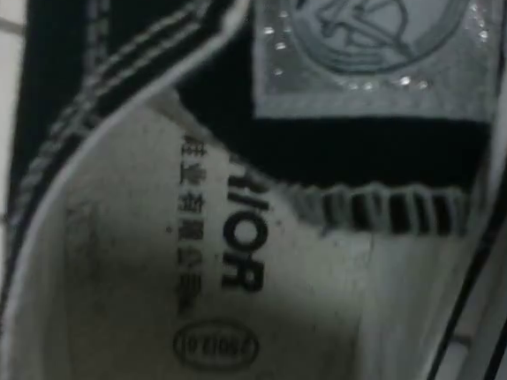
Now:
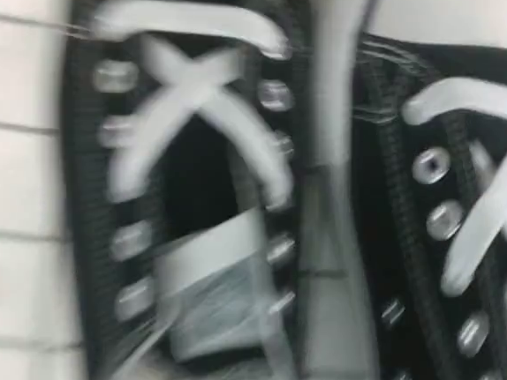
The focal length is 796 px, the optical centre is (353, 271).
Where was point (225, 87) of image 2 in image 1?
out of view
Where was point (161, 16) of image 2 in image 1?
out of view
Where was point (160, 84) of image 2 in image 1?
out of view
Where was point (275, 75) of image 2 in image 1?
out of view
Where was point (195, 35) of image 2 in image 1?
out of view
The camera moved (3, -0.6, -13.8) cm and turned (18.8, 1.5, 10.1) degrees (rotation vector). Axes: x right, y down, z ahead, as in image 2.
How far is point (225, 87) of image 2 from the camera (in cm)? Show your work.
In image 1: out of view, so can't triangulate
Estimated depth ≈ 23.8 cm
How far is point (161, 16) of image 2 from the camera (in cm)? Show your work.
In image 1: out of view, so can't triangulate
Estimated depth ≈ 24.6 cm
